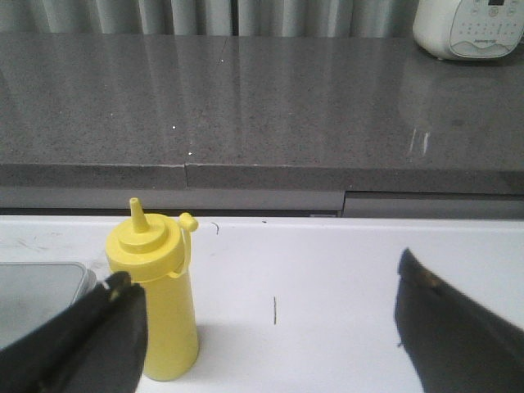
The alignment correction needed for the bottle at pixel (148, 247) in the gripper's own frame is 9 cm left and 8 cm down.
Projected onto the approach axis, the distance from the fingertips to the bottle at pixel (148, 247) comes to 17 cm.
